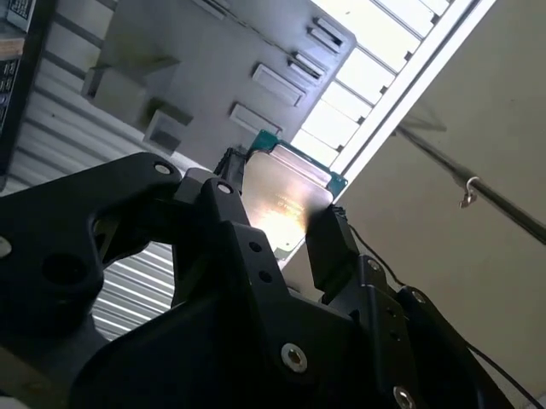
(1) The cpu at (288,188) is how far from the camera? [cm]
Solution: 14.3 centimetres
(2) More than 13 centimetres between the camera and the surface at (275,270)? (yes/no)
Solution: no
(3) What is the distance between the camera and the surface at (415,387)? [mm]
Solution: 71 millimetres
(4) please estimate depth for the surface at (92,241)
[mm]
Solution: 70 millimetres
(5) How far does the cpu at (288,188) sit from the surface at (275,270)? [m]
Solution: 0.066 metres
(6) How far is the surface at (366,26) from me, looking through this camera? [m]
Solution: 0.340 metres
